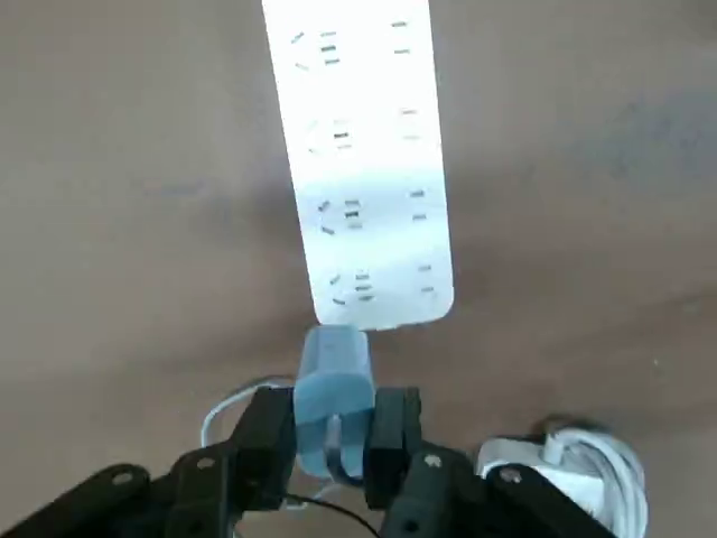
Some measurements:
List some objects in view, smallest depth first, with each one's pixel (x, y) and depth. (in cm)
white power strip: [355, 82]; 22.0 cm
white charger with cable: [597, 471]; 27.0 cm

